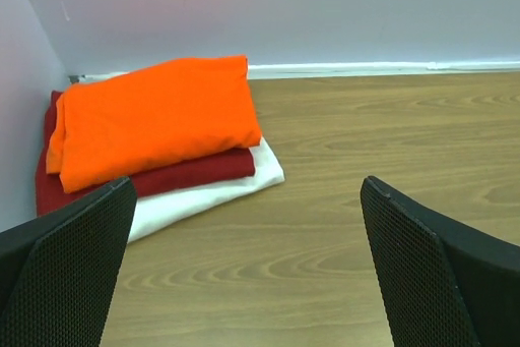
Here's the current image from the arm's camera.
- What would a ruler say the orange cloth is, lengthwise in centimeters?
= 25.1
- how far away is the orange cloth from the camera in this shot
(Unit: centimeters)
= 48.9
